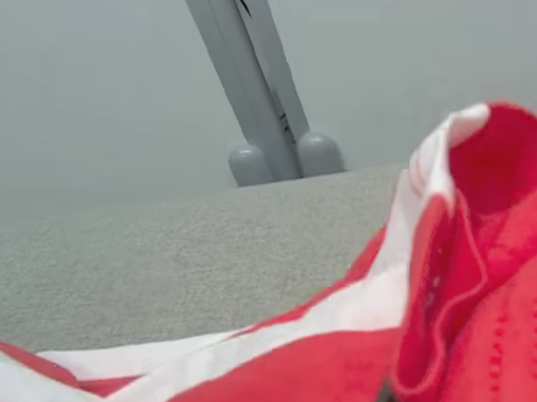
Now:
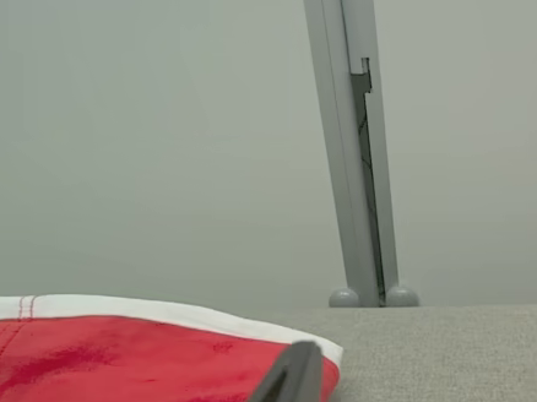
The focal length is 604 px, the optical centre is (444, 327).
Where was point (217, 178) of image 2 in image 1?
[41, 19]
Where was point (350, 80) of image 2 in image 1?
out of view
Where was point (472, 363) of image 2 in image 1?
[327, 286]
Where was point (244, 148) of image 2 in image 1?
out of view
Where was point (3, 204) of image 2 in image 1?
out of view
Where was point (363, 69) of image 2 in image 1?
out of view
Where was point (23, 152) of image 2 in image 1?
out of view
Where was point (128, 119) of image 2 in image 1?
out of view
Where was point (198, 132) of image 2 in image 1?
out of view
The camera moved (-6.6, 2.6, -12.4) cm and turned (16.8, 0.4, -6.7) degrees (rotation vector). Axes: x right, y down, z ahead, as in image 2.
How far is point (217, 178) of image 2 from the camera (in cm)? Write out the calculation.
In image 1: (41, 19)
Lens distortion: too large to triangulate
Depth ~ 69.1 cm
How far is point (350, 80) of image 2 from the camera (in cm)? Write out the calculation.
In image 1: out of view, so can't triangulate
Depth ~ 64.2 cm
